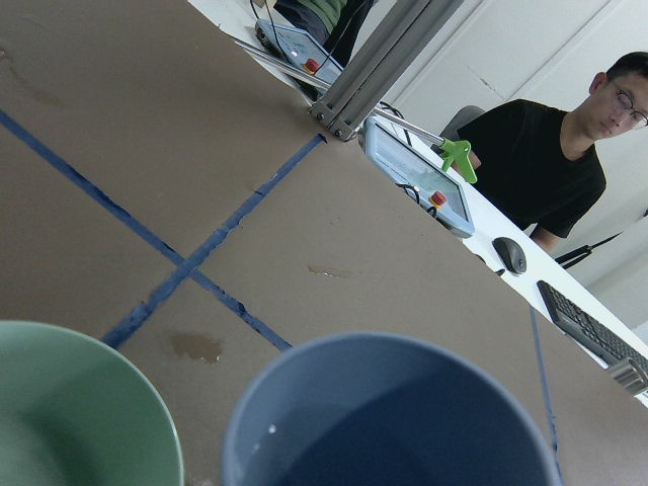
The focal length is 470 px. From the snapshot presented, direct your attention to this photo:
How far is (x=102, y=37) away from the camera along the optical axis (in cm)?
45.2

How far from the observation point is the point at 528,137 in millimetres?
1440

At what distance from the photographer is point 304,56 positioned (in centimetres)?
103.6

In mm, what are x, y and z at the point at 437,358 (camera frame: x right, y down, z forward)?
(49, 51, 204)

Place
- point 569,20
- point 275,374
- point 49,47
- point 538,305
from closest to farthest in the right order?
point 275,374 < point 49,47 < point 538,305 < point 569,20

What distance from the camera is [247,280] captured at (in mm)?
357

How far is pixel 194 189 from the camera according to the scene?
0.388 metres

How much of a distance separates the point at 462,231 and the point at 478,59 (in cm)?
165.7

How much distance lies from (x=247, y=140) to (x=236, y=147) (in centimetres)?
2.9

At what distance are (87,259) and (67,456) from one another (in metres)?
0.119

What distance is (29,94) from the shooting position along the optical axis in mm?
342

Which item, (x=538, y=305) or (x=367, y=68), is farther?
(x=538, y=305)

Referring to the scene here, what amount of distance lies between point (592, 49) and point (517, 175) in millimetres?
1156

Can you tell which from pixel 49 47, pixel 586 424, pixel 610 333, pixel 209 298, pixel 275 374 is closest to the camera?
pixel 275 374

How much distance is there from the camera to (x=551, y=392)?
56.0 cm

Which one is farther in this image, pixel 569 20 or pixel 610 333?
pixel 569 20

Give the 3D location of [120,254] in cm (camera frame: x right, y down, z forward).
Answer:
(-13.1, 0.8, 29.9)

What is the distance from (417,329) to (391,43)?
34.3cm

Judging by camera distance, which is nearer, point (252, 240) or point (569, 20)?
point (252, 240)

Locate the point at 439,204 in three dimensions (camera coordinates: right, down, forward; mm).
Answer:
(229, -75, 936)

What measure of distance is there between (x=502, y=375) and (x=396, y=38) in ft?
1.336

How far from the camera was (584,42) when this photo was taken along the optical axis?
2.155 m

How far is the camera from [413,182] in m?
0.949
